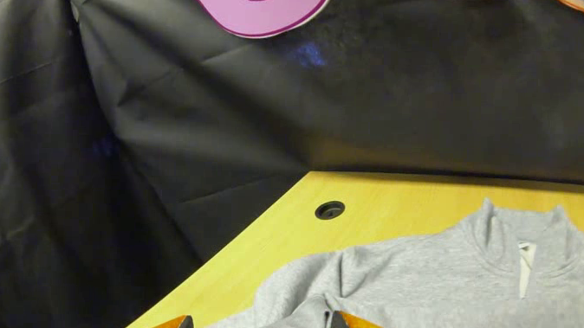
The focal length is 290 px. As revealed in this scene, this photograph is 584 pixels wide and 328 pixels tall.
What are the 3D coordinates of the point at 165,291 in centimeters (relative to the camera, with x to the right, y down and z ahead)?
(-39.4, 44.6, 71.6)

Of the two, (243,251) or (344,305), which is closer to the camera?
(344,305)

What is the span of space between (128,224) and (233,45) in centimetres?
61.0

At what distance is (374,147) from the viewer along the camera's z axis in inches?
18.15

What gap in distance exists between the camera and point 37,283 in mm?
427

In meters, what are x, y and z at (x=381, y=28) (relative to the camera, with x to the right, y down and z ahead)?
(0.133, -0.225, 0.342)

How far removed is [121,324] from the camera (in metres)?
0.584

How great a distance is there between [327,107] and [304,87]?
2.13 inches

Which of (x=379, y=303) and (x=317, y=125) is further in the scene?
(x=317, y=125)

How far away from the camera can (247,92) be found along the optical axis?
0.491m

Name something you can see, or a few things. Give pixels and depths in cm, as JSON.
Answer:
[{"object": "sleeve", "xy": [303, 323], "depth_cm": 22.0}]

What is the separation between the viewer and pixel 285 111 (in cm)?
50.0

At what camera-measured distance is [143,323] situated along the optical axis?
0.931 feet

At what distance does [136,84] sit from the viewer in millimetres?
567

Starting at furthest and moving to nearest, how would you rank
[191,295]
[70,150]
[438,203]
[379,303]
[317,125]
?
[70,150] → [317,125] → [438,203] → [191,295] → [379,303]

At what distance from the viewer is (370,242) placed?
1.130ft

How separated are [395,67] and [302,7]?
17.3 centimetres

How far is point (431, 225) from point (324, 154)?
10.19 inches
